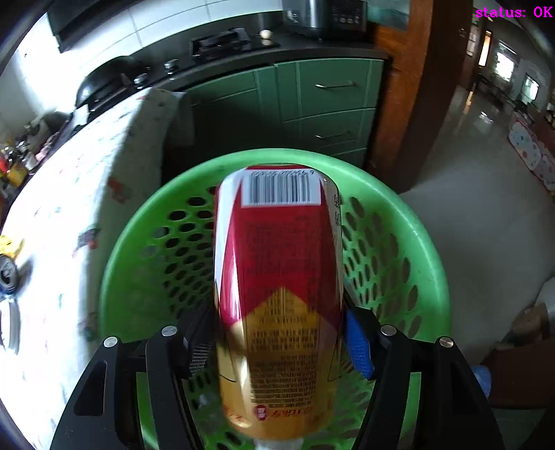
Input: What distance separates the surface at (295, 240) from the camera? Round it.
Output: 9 centimetres
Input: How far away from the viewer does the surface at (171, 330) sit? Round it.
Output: 7 centimetres
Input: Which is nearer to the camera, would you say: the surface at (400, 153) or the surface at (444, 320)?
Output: The surface at (444, 320)
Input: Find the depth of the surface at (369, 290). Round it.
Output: 21 centimetres
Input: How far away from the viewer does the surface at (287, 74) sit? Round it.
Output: 48 centimetres
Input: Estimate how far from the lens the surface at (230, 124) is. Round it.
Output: 57 centimetres
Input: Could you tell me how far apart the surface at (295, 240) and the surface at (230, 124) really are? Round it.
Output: 61 centimetres
